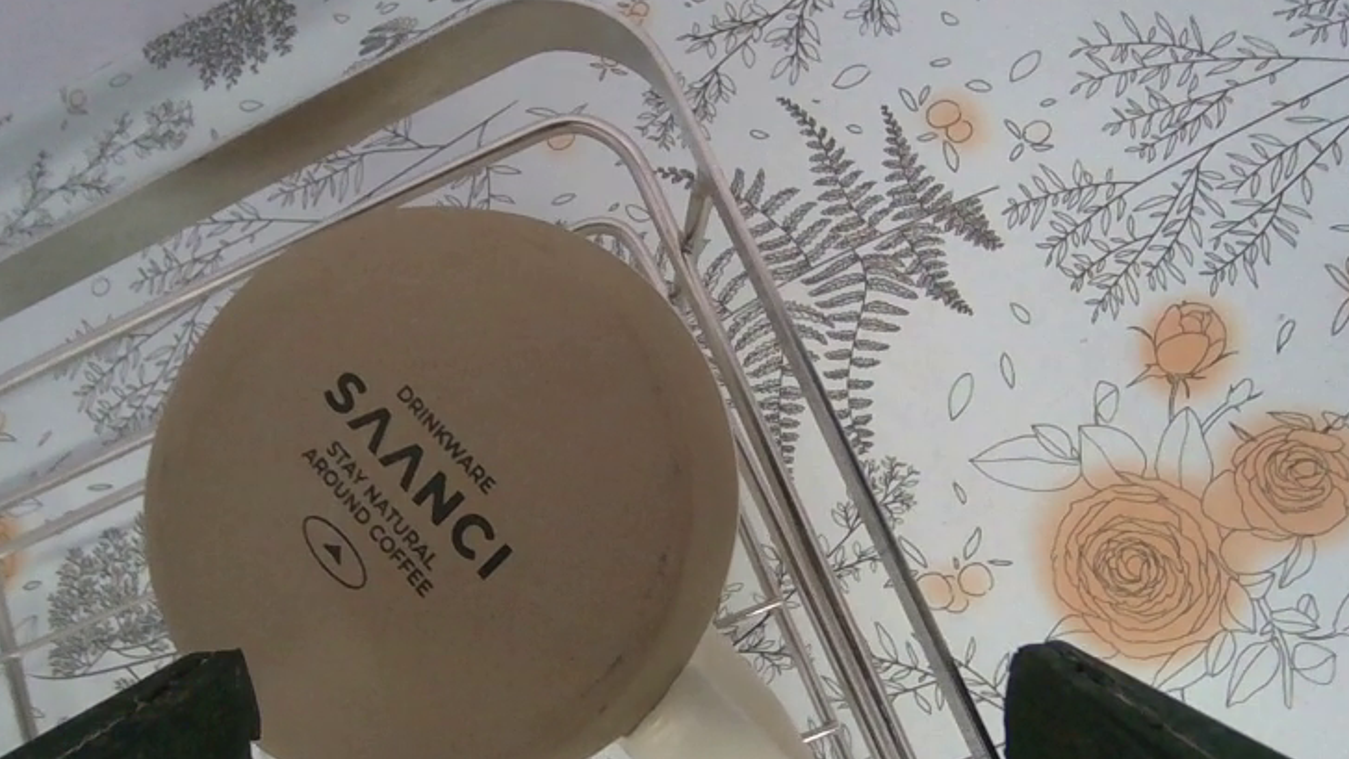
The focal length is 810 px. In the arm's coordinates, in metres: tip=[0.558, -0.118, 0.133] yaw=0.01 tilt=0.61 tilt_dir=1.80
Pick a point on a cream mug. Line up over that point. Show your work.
Cream mug: at (444, 466)
Going straight down, the gripper lands at: (639, 671)
Error right in the picture ≈ -0.027 m
Error up in the picture ≈ 0.028 m
Picture right, in the arm's axes = (cos(yaw), sin(yaw)) = (cos(0.01), sin(0.01)) = (1.000, 0.010)
Picture up, in the arm's axes = (-sin(yaw), cos(yaw)) = (-0.010, 1.000)
Move = error right × picture right + error up × picture up = -0.027 × (1.000, 0.010) + 0.028 × (-0.010, 1.000) = (-0.027, 0.028) m
Target = tip + move = (0.558, -0.118) + (-0.027, 0.028) = (0.531, -0.090) m
Distance to move = √((-0.027)² + 0.028²) = 0.039 m
Already lined up (within 0.02 m)? 0.039 ≥ 0.02, so no
